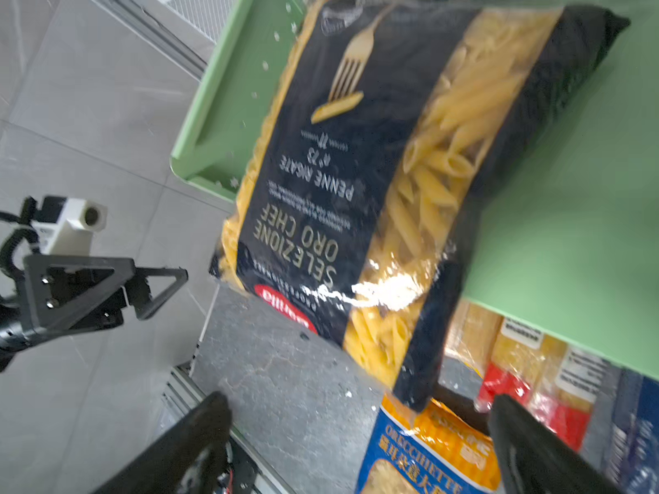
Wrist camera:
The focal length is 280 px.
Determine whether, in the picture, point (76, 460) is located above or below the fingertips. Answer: In the picture, point (76, 460) is below the fingertips.
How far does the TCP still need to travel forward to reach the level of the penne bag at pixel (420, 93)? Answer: Close to 102 mm.
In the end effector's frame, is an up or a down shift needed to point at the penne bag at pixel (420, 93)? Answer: It's up.
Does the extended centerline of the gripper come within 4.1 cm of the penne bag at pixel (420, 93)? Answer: nope
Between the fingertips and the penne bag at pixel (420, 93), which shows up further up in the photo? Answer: The penne bag at pixel (420, 93) is further up in the photo.
